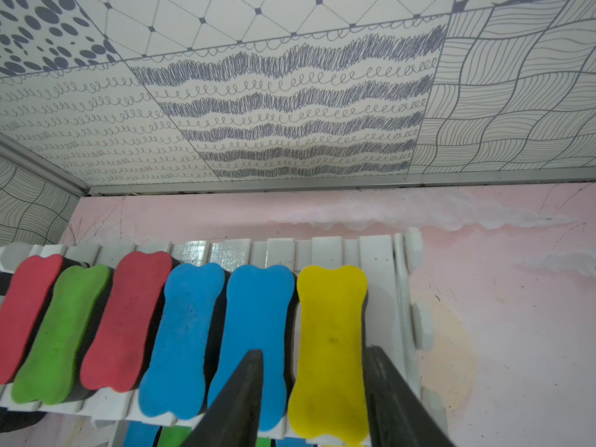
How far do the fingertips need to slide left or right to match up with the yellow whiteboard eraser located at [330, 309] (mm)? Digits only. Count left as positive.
-9
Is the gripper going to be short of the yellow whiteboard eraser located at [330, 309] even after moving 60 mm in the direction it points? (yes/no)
no
